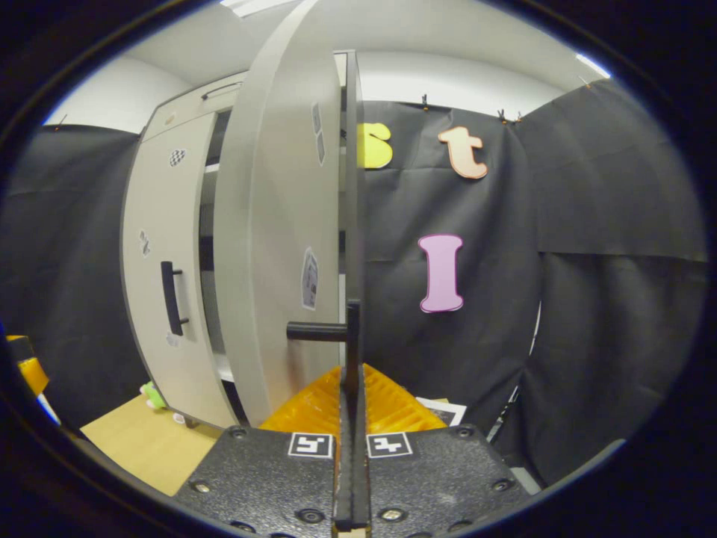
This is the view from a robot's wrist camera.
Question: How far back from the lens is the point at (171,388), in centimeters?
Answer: About 38.1 cm.

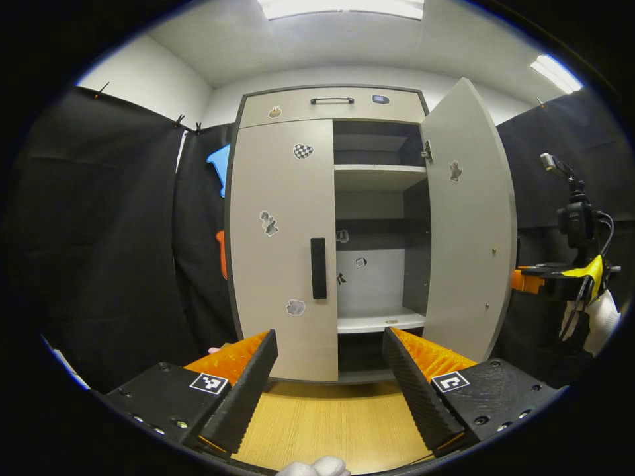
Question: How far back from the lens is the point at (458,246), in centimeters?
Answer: About 34.9 cm.

